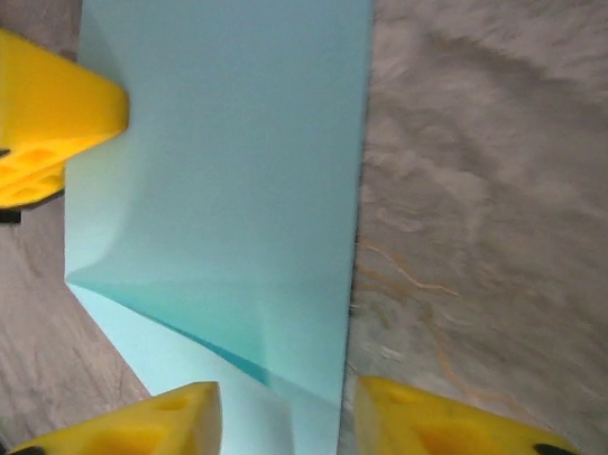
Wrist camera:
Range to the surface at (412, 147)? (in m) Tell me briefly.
Maybe 0.114 m.
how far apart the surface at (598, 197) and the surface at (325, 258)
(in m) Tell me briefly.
Somewhere around 0.069 m.
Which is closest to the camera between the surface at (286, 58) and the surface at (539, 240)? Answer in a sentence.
The surface at (539, 240) is closer.
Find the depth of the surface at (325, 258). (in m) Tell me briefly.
Somewhere near 0.132 m.
